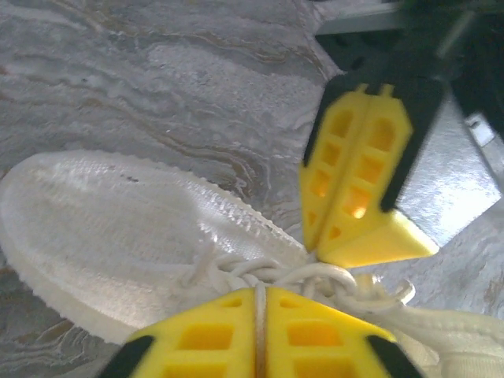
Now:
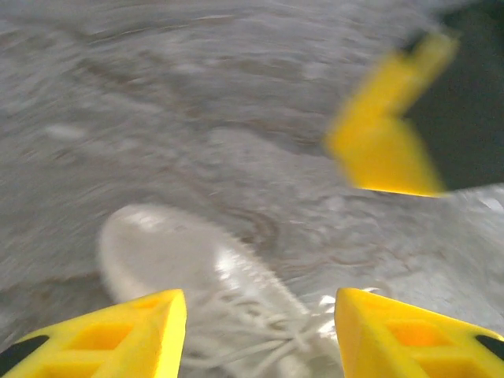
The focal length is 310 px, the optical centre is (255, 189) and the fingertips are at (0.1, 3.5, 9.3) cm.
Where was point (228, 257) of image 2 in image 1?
[214, 209]
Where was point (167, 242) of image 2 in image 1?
[116, 203]
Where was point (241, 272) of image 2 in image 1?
[236, 227]
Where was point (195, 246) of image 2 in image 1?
[161, 203]
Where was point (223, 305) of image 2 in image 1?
[225, 278]
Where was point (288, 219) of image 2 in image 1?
[271, 154]
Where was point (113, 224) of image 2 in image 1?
[15, 188]
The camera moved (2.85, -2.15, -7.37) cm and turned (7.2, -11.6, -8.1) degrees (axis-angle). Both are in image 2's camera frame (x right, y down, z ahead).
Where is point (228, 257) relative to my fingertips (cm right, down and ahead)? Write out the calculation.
Match in image 1: (214, 209)
Lens distortion: small
Corrected for the turn = (214, 209) rotated by (-7.2, 11.6, 8.1) degrees = (272, 247)
Disparity in x = 272 - 228 = 44 px
Pixels from centre = 272 - 255 = 17 px
Depth = (focal length * move right - pixels from centre * move ahead) / disparity = (310 * 2.85 - 17 * (-7.37)) / 44 = (883.5 - (-125.29)) / 44 = 1008.79 / 44 = 22.9 cm
Right of the camera = (x - centre x) * depth / focal length = (228 - 255) * 22.9 / 310 = -2.0 cm
Down from the camera = (y - centre y) * depth / focal length = (257 - 189) * 22.9 / 310 = 5.0 cm
From the fingertips = (right, down, depth) - fingertips = (-2.0, 5.0, 22.9) - (0.1, 3.5, 9.3) = (-2.1, 1.5, 13.6) cm
Between the fingers? no
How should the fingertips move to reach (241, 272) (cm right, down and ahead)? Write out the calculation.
Match in image 1: (236, 227)
Lens distortion: small
Corrected for the turn = (236, 227) rotated by (-7.2, 11.6, 8.1) degrees = (291, 269)
Disparity in x = 291 - 241 = 50 px
Pixels from centre = 291 - 255 = 36 px
Depth = (focal length * move right - pixels from centre * move ahead) / disparity = (310 * 2.85 - 36 * (-7.37)) / 50 = (883.5 - (-265.32)) / 50 = 1148.82 / 50 = 23.0 cm
Right of the camera = (x - centre x) * depth / focal length = (241 - 255) * 23.0 / 310 = -1.0 cm
Down from the camera = (y - centre y) * depth / focal length = (272 - 189) * 23.0 / 310 = 6.2 cm
From the fingertips = (right, down, depth) - fingertips = (-1.0, 6.2, 23.0) - (0.1, 3.5, 9.3) = (-1.1, 2.7, 13.7) cm
Between the fingers? no
